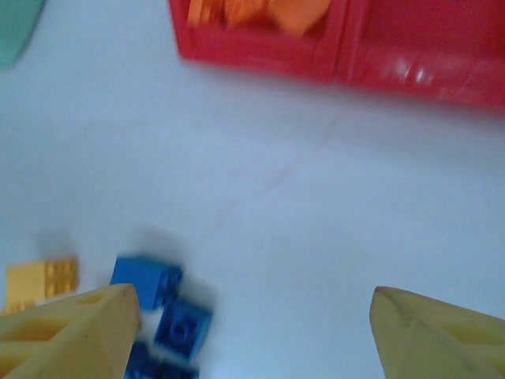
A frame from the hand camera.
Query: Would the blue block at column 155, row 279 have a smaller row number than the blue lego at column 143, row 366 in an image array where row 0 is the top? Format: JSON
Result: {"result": "yes"}
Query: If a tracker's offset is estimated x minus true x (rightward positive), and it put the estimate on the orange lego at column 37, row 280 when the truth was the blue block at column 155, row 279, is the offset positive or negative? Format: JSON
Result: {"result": "negative"}
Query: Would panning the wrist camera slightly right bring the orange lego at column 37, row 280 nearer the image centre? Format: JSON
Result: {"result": "no"}
